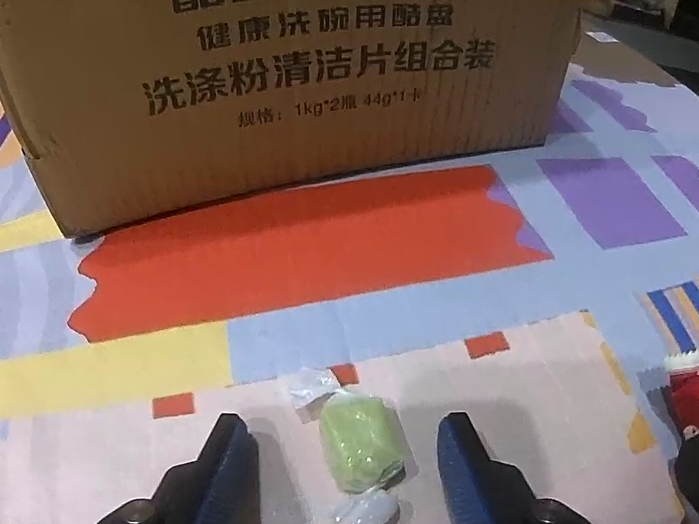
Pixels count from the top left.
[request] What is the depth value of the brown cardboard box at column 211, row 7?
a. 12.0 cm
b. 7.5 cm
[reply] a
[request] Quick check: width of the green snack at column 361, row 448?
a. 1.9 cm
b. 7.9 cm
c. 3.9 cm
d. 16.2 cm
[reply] a
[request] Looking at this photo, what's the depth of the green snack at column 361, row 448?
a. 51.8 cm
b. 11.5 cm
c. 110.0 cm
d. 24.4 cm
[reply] b
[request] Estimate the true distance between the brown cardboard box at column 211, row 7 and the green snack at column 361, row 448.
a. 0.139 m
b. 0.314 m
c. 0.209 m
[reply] a
